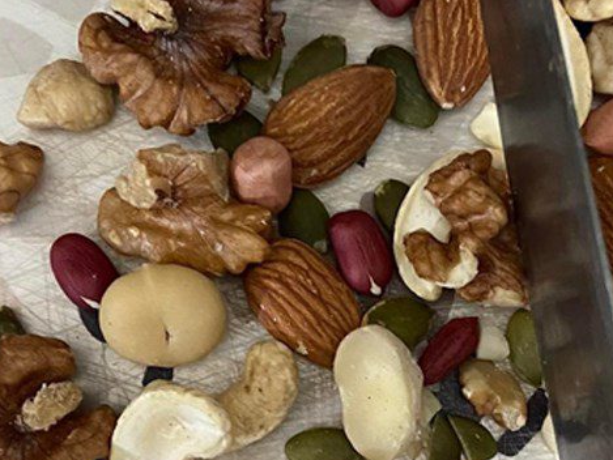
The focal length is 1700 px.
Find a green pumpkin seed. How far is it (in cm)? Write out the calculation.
Location: (407, 86)
Edge pixels: (384, 45), (428, 126)
Span in pixels = sqrt((428 - 384)^2 + (126 - 45)^2) = 92 px
True span: about 1.3 cm
Depth = focal length * true span / span in pixels = 1700 * 1.3 / 92 = 24.0 cm
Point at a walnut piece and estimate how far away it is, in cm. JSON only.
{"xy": [195, 42], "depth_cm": 23.9}
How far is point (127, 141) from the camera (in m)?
0.24
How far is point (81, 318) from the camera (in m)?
0.24
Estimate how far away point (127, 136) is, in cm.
24.5
